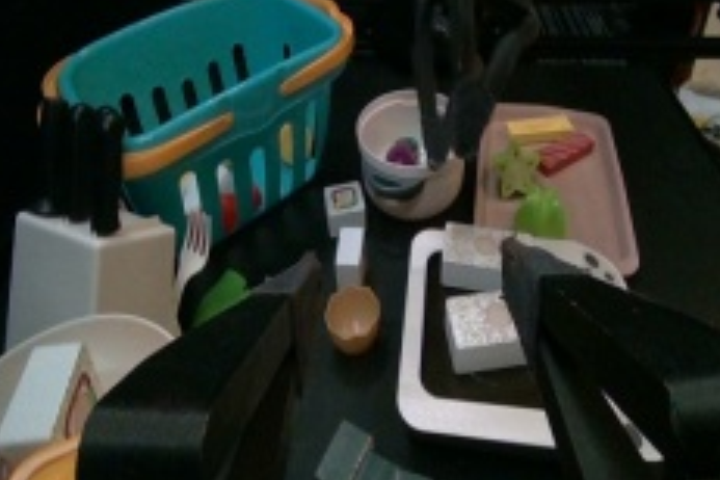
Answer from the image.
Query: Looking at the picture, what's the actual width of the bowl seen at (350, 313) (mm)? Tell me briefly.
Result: Something like 40 mm.
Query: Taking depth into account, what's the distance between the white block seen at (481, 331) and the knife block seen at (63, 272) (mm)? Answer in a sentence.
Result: I get 254 mm.
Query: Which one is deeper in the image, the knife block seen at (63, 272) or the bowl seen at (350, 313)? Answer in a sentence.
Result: The bowl is more distant.
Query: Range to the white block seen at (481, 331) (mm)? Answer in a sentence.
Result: That's 322 mm.
